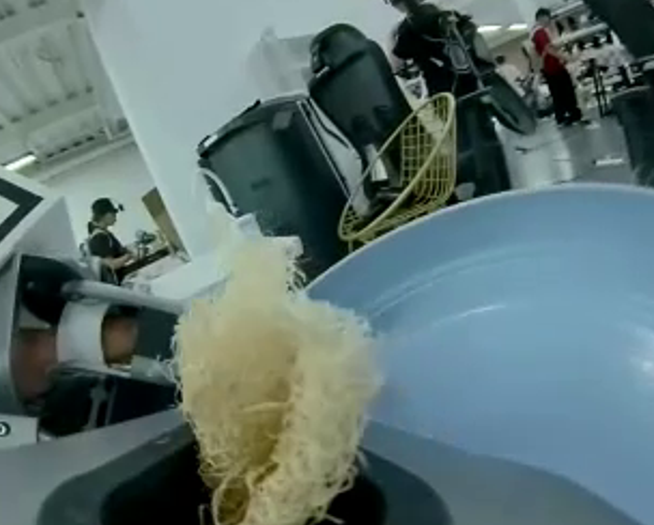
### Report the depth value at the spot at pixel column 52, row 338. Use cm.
9.5 cm

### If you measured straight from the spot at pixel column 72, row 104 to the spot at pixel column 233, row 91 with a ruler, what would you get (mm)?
2171 mm

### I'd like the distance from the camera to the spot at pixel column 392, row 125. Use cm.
121.8 cm

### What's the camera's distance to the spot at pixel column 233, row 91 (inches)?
99.1 in

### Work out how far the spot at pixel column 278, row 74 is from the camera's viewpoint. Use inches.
101.6 in

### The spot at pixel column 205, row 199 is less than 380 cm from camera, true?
yep

